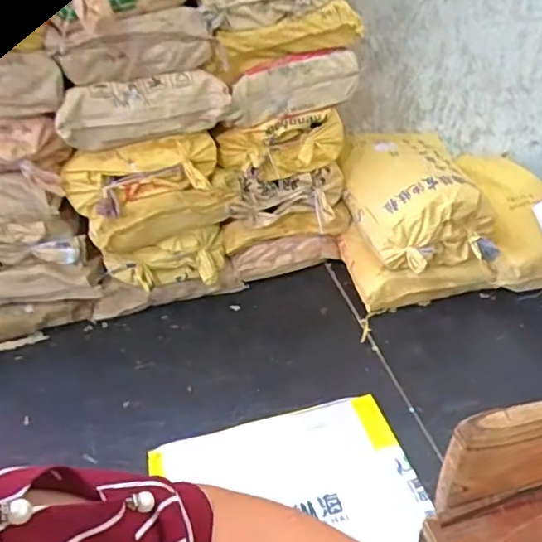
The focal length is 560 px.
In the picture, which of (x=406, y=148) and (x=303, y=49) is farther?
(x=406, y=148)

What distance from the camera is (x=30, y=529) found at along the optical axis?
0.752 feet

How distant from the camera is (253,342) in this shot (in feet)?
5.71

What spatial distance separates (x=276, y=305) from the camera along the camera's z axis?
1905 millimetres

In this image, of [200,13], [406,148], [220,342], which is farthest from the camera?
[406,148]

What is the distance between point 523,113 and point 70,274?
181.2 centimetres

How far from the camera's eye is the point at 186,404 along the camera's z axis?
1.67 m

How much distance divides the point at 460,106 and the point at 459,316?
852 mm

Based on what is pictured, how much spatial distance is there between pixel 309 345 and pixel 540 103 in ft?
4.51

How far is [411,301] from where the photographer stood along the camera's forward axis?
184.4 cm

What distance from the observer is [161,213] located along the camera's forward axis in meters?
1.74

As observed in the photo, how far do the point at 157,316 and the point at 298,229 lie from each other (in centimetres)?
57.6

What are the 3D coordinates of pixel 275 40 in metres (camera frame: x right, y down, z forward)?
(0.014, -0.700, 1.689)

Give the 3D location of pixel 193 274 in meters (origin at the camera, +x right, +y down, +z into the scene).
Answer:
(-0.264, 0.013, 1.898)

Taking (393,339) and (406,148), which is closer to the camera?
(393,339)

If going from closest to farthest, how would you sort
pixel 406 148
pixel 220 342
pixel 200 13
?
pixel 200 13 → pixel 220 342 → pixel 406 148

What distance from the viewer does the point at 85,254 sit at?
5.802ft

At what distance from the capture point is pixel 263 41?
1697mm

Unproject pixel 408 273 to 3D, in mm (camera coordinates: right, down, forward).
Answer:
(433, 9, 1759)

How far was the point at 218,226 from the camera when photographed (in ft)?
6.10

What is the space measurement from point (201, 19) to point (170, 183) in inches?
18.83

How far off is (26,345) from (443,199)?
136.8 centimetres

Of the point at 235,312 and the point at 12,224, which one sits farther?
the point at 235,312
